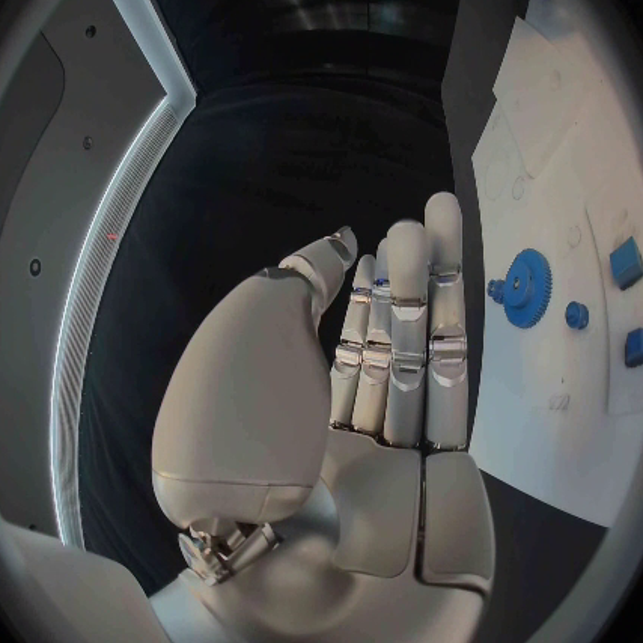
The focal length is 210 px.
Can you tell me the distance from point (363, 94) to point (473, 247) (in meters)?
0.960

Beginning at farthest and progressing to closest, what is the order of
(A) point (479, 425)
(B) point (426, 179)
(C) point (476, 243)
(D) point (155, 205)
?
(D) point (155, 205)
(B) point (426, 179)
(C) point (476, 243)
(A) point (479, 425)

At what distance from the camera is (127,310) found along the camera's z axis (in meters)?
0.747

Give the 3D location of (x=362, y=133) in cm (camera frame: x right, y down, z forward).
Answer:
(18.1, -64.1, 72.6)

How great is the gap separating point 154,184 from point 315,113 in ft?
3.334

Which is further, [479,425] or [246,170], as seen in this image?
[246,170]

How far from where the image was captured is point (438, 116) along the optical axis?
2.310ft

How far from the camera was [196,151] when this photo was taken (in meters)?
0.865

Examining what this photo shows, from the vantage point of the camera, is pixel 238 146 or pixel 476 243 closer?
pixel 476 243

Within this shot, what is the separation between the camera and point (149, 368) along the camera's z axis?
0.678 metres

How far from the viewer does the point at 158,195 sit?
0.857 m

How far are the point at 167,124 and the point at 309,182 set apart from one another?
1.240m

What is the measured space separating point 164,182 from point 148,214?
0.178 meters

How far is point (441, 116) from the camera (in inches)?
27.72

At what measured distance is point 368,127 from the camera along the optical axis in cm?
72.8

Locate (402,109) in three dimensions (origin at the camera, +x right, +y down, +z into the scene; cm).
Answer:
(39.8, -79.9, 72.7)

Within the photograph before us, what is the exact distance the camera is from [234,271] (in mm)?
688

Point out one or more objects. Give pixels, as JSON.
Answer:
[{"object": "blue gear", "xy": [526, 286]}]
